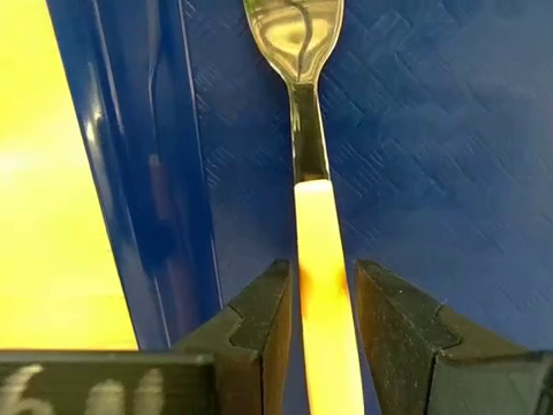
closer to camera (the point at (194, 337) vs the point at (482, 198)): The point at (194, 337).
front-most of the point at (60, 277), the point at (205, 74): The point at (205, 74).
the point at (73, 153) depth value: 112 mm.
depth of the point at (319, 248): 100 mm.
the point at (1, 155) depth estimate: 113 mm.
